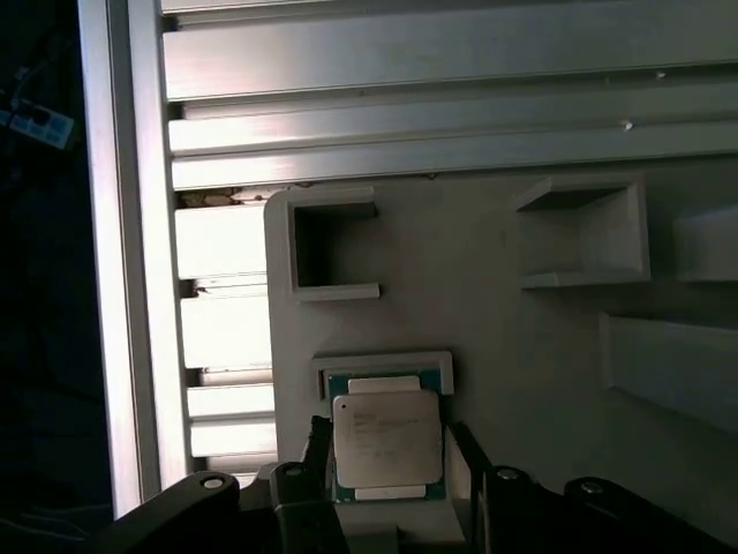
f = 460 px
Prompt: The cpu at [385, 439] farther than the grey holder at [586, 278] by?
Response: by 1.0in

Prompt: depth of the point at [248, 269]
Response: About 8.0in.

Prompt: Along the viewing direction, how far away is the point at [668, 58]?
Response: Maybe 7.9in.

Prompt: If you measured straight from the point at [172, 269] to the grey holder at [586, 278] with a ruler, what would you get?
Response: 6.7in

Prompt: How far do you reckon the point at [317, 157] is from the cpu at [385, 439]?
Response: approx 4.9in

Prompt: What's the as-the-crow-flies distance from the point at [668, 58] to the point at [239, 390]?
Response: approx 9.5in

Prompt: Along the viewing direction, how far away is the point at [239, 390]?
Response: Its depth is about 8.0in.

